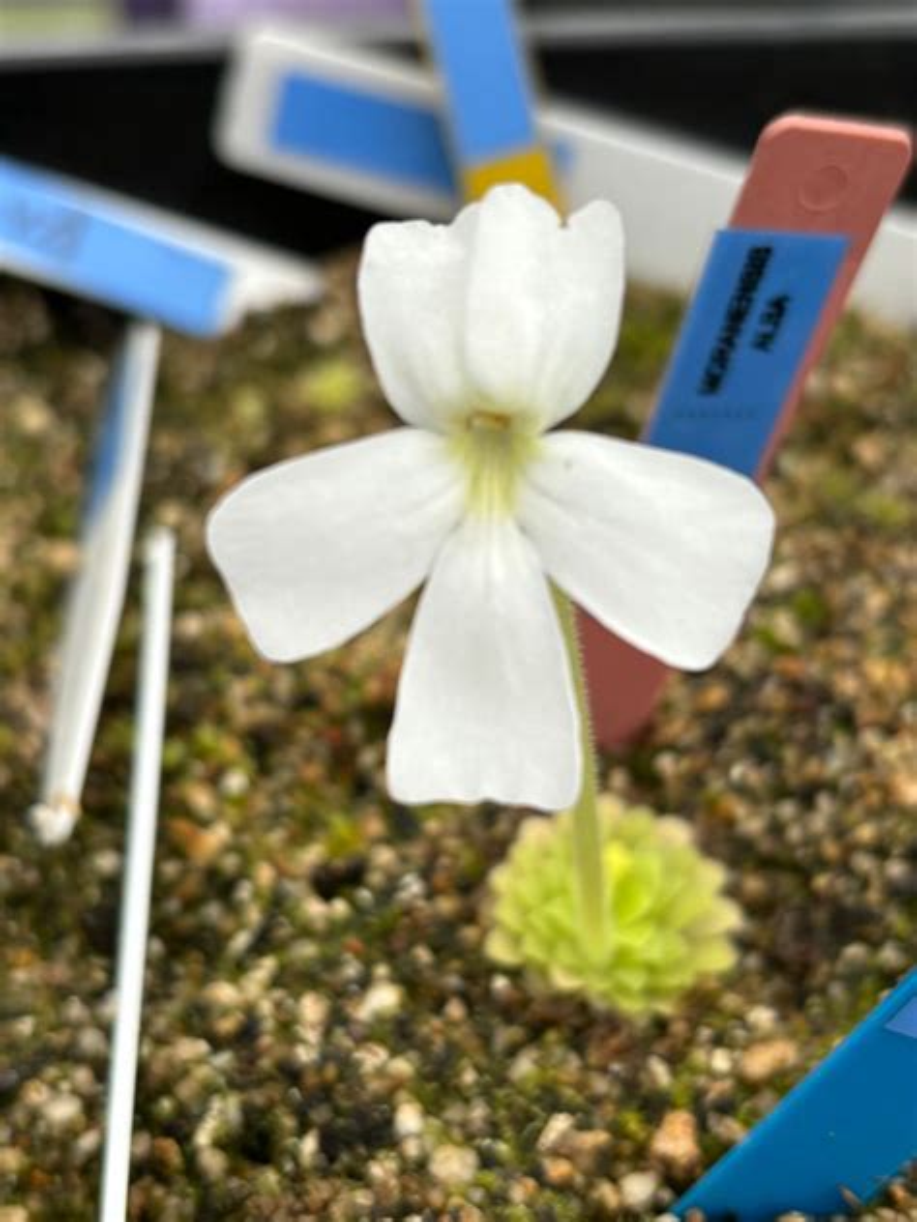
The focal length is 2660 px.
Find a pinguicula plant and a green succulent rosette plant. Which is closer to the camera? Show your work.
Pinguicula plant: pixel (509, 563), depth ≈ 19.8 cm
Green succulent rosette plant: pixel (639, 911), depth ≈ 23.6 cm
Comparison: 19.8 < 23.6
Closer to the camera: pinguicula plant
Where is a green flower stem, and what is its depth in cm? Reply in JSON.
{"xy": [585, 801], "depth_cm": 22.1}
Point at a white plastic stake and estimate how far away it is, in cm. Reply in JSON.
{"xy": [99, 582], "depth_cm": 27.7}
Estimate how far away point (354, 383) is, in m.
0.317
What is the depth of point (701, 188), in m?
0.316
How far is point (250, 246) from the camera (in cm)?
34.5
